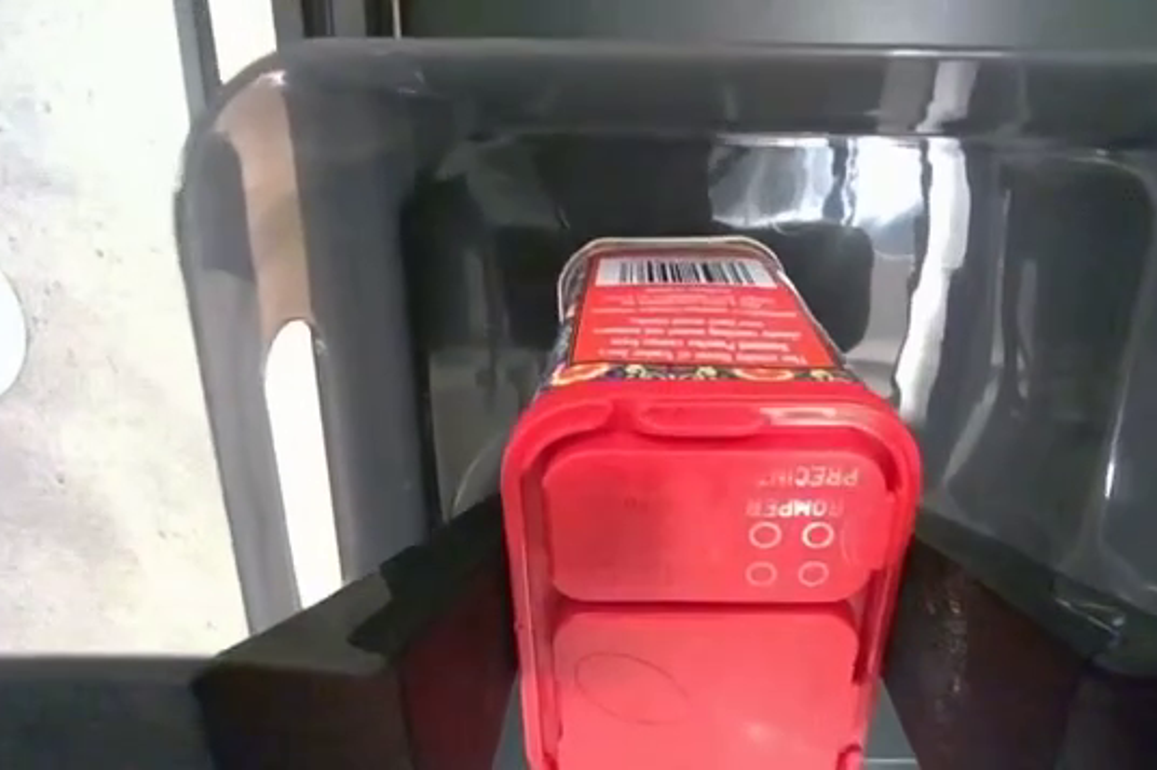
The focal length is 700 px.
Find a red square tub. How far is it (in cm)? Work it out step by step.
Pixel: (698, 535)
Endpoints: (504, 503), (916, 503)
Size in pixels = 916 - 504 = 412 px
Actual size ≈ 4.5 cm
Depth = focal length · actual size / size in pixels = 700 · 4.5 / 412 = 7.6 cm
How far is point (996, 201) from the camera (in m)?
0.166
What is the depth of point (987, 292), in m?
0.173
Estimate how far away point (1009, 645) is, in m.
0.066
